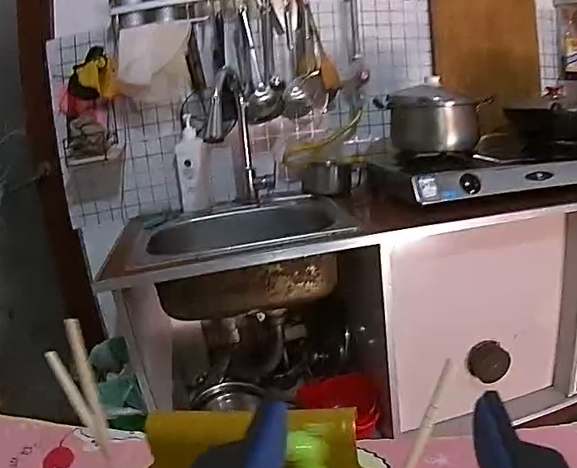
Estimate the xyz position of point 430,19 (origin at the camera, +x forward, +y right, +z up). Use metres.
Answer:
(1.551, 0.450, 0.729)

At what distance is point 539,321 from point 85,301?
4.693ft

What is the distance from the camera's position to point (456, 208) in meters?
1.167

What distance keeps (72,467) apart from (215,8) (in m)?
1.306

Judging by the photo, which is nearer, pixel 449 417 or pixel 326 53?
pixel 449 417

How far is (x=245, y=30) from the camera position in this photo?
55.44 inches

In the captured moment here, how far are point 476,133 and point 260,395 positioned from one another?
911mm

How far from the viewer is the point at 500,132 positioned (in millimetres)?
1527

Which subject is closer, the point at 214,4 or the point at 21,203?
the point at 214,4

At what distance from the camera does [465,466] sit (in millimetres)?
357

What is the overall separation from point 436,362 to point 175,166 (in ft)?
3.109

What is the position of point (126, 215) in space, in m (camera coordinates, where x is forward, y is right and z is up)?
(1.555, -0.515, 0.063)

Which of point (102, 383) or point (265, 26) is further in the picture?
point (265, 26)

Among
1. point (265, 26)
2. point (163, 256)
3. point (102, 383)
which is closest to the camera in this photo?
point (163, 256)

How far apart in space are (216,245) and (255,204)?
1.115 ft

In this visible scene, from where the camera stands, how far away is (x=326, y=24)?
1.500 meters

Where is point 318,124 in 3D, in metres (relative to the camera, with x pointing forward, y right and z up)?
(1.547, 0.087, 0.337)

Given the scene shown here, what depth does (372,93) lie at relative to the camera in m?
1.570

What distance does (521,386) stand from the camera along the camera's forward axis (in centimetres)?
136.1

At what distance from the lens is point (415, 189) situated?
3.770 feet

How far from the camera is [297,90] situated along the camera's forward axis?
146.9 cm

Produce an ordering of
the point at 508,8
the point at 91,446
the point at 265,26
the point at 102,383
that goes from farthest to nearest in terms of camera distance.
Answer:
the point at 508,8
the point at 265,26
the point at 102,383
the point at 91,446

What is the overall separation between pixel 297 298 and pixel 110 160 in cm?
66.7
